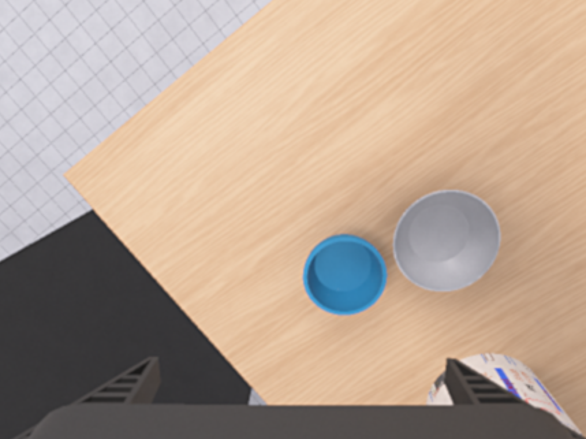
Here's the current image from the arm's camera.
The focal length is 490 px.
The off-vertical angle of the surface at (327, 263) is 90°.
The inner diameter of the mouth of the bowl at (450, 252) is 9.5cm.
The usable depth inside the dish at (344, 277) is 3.1cm.
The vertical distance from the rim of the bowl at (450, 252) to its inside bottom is 2.7cm.
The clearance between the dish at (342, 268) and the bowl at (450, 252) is 1.0cm.
